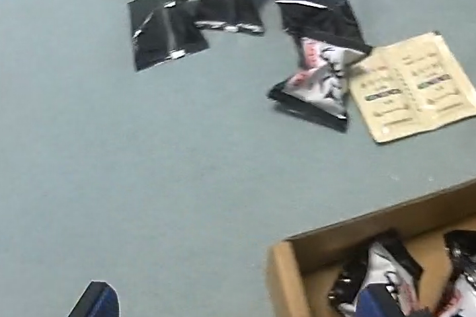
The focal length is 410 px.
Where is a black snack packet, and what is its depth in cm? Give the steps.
Position in the image: (164, 32)
Edges: (131, 37), (192, 17)
Apparent size = sqrt((192 - 131)^2 + (37 - 17)^2) = 64 px
Real size: about 4.8 cm
Distance = focal length * real size / apparent size = 410 * 4.8 / 64 = 30.8 cm
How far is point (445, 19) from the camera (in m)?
0.296
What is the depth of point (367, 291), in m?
0.105
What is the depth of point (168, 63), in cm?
29.2
